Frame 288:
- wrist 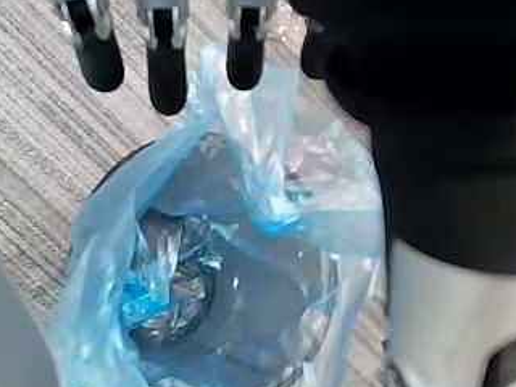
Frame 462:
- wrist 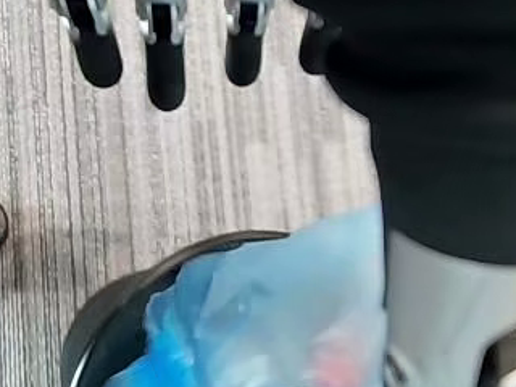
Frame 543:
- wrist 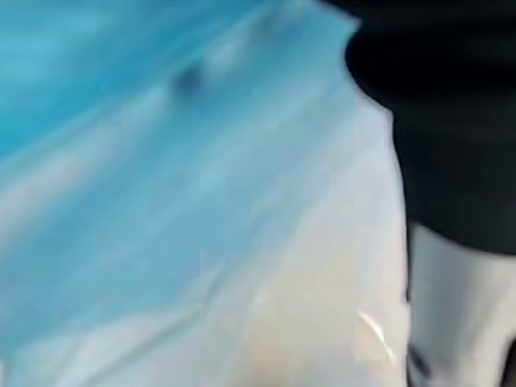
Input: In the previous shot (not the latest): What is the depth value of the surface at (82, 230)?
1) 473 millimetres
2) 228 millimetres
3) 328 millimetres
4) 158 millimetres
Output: 1) 473 millimetres
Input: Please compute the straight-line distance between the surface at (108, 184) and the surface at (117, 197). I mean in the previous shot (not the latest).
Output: 16 millimetres
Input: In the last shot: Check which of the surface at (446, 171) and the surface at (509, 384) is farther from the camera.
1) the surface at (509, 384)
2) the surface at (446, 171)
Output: 1) the surface at (509, 384)
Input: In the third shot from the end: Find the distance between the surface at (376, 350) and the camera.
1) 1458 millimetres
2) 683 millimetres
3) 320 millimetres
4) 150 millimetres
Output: 2) 683 millimetres
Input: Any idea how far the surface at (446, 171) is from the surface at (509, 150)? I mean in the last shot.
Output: 11 millimetres
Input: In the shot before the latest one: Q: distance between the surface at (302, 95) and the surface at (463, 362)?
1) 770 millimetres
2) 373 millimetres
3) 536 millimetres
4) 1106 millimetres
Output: 3) 536 millimetres
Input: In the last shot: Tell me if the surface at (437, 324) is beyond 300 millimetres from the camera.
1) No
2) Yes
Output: 1) No
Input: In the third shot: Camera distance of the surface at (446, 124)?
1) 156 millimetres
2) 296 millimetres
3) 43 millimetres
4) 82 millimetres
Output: 4) 82 millimetres
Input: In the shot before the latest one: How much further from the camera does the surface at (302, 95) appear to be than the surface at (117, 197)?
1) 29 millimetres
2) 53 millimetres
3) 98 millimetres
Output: 3) 98 millimetres
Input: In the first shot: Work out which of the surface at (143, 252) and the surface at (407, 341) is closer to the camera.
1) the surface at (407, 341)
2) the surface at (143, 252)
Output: 1) the surface at (407, 341)
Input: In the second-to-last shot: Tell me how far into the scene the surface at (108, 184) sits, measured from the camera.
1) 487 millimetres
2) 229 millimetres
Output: 1) 487 millimetres
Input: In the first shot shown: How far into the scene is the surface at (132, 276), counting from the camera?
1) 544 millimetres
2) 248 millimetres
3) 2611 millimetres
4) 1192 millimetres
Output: 1) 544 millimetres
